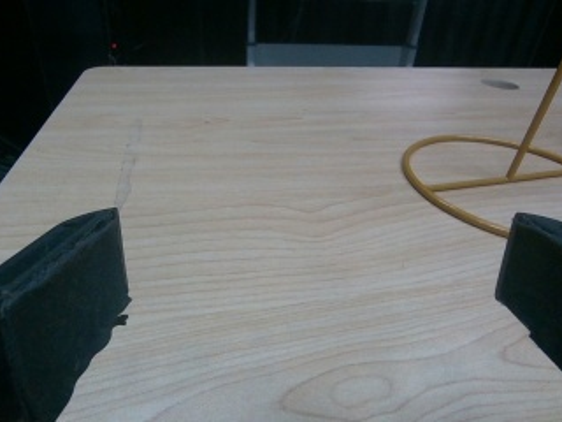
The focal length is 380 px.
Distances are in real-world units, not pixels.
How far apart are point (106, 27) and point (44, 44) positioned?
7.98 inches

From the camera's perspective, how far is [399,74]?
538 millimetres

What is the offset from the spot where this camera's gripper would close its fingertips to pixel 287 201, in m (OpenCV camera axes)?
(-0.005, -0.013, 0.139)

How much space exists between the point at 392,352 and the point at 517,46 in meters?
2.670

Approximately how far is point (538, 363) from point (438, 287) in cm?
5.1

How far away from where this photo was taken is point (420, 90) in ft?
1.571

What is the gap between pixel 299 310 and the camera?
6.95 inches

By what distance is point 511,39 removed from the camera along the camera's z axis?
2.217 m

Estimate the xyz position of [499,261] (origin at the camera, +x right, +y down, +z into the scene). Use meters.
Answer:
(0.123, 0.028, 0.215)

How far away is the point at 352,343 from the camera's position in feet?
0.536

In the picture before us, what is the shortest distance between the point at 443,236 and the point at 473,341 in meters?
0.076

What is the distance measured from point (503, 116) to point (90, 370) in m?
0.448

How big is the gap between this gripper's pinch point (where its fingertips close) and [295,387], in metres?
0.069

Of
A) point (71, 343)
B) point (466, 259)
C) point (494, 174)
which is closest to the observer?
point (71, 343)

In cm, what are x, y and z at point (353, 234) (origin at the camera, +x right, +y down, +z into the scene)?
(4.3, 1.4, 22.7)

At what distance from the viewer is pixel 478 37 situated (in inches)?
85.88

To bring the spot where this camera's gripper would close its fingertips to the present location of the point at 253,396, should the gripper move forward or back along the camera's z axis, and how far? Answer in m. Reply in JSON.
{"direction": "forward", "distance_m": 0.029}

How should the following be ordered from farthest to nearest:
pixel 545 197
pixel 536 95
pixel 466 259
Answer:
pixel 536 95, pixel 545 197, pixel 466 259

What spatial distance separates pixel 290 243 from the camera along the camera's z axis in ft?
0.710

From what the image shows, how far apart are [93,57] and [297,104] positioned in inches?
45.12

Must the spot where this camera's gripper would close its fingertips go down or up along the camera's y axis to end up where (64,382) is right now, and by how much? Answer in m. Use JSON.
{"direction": "down", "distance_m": 0.023}

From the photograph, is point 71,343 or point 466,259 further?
point 466,259

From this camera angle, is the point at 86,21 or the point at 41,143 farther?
the point at 86,21

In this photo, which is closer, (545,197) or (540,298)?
(540,298)

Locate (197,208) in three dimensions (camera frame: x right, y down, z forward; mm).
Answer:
(-53, -2, 240)

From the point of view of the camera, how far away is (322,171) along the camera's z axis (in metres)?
0.290

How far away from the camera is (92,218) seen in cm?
8.1
